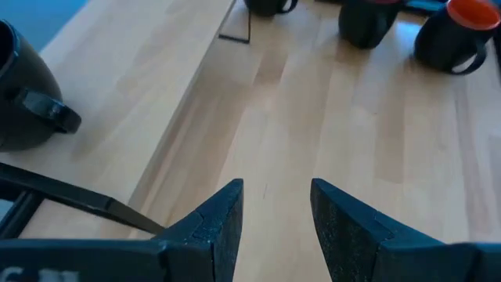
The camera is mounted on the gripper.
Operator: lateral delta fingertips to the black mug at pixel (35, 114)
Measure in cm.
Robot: About 19.2 centimetres to the left.
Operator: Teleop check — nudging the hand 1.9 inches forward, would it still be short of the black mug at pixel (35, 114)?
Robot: yes
